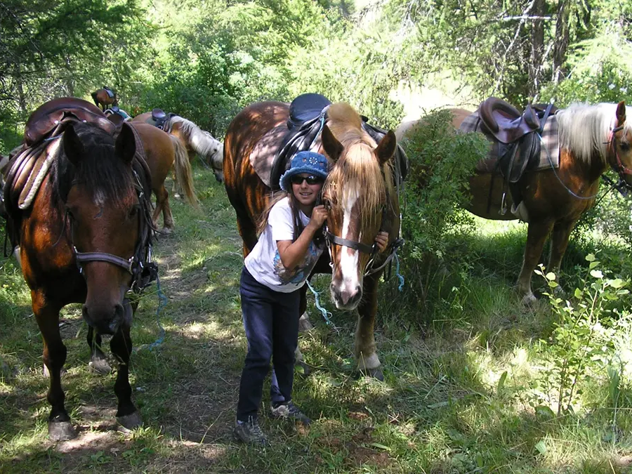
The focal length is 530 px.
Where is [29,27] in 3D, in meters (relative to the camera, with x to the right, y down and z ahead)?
(-3.35, -2.46, 6.09)

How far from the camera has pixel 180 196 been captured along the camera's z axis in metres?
10.4

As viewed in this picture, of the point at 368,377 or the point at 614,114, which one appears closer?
the point at 368,377

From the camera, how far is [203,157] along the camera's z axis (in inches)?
399

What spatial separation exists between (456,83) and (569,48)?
200 cm

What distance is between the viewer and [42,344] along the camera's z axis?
4.33 metres

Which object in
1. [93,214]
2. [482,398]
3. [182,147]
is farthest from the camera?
[182,147]

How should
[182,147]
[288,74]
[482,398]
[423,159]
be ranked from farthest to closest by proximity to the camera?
[288,74] > [182,147] > [423,159] > [482,398]

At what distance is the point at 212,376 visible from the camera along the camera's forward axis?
4.04m

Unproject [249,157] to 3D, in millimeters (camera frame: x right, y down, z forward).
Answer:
(-531, -633, 4221)

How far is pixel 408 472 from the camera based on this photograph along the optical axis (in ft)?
9.45

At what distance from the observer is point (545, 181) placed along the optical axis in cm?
513

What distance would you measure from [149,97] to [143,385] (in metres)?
12.7

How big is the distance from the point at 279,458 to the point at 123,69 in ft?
39.6

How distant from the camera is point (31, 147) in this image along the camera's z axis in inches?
136

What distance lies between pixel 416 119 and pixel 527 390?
3330 mm

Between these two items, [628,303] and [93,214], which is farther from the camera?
[628,303]

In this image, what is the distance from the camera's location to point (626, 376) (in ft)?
11.5

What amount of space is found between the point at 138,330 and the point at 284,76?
12070 mm

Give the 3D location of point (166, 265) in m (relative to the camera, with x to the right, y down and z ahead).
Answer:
(-1.90, 0.35, 6.65)

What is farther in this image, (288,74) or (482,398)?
(288,74)

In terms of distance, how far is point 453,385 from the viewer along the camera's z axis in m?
3.83

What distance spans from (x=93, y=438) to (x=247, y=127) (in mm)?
2964
